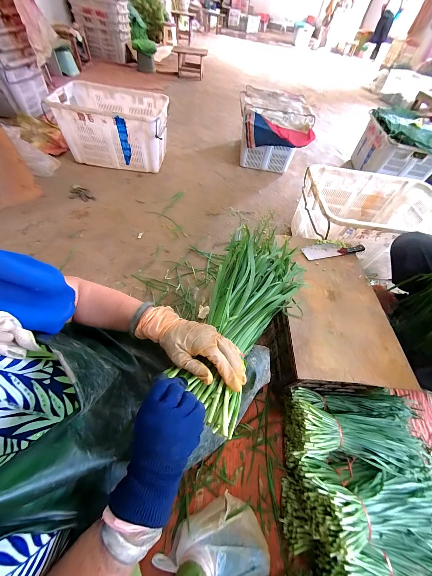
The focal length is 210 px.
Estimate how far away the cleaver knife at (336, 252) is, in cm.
84.6
